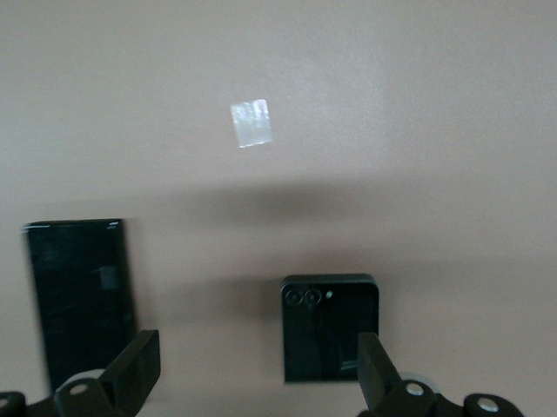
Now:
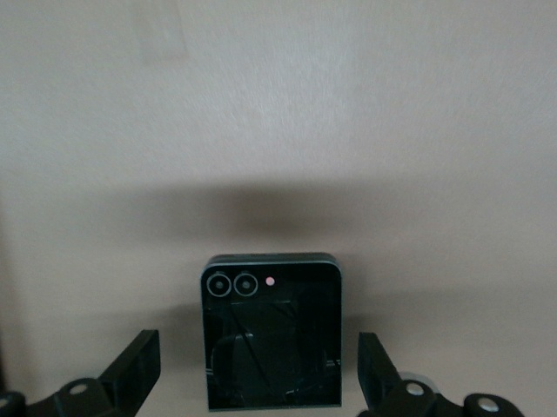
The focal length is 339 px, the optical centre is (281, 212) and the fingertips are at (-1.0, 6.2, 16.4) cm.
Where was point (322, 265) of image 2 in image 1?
[365, 284]
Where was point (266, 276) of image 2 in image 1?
[326, 291]
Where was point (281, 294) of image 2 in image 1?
[337, 302]
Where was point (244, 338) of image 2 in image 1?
[311, 332]
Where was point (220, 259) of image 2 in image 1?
[293, 278]
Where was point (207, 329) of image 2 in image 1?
[286, 326]
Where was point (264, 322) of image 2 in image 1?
[325, 322]
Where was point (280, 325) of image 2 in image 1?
[337, 322]
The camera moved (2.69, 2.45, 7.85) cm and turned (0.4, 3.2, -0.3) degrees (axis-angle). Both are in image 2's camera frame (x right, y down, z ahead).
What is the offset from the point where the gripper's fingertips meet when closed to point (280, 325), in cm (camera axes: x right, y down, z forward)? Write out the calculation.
In image 1: (337, 322)
Lens distortion: small
Corrected for the turn = (337, 322) rotated by (-0.4, -3.2, 0.3) degrees = (317, 324)
Disparity in x = 317 - 280 = 37 px
Pixels from centre = 317 - 281 = 36 px
Depth = (focal length * move right - pixels from centre * move ahead) / disparity = (339 * 2.69 - 36 * 7.85) / 37 = (911.91 - 282.6) / 37 = 629.31 / 37 = 17.0 cm
Right of the camera = (x - centre x) * depth / focal length = (280 - 281) * 17.0 / 339 = -0.1 cm
Down from the camera = (y - centre y) * depth / focal length = (325 - 212) * 17.0 / 339 = 5.7 cm
Offset = (right, down, depth) - fingertips = (-0.1, 5.7, 17.0) - (-1.0, 6.2, 16.4) = (0.9, -0.5, 0.6) cm
Between the fingers? maybe
